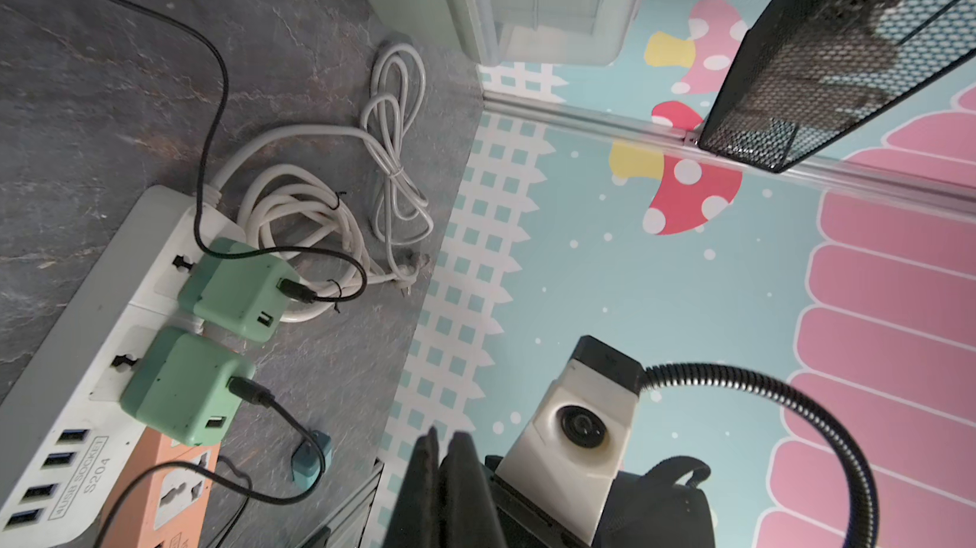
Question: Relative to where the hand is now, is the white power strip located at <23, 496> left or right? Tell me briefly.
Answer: Left, judging by the image.

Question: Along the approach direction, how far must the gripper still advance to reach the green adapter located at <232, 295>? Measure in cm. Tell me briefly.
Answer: Close to 10.4 centimeters.

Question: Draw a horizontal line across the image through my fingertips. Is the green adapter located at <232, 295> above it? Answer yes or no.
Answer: Yes.

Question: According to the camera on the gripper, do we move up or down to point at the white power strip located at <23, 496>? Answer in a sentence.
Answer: Shift down, then it points at the white power strip located at <23, 496>.

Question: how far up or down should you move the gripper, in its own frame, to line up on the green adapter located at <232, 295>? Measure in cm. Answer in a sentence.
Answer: The up/down offset of the green adapter located at <232, 295> from the tool axis, in the gripper's own frame, is 2.7 centimeters down.

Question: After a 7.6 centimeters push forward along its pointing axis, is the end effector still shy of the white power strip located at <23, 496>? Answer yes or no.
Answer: No

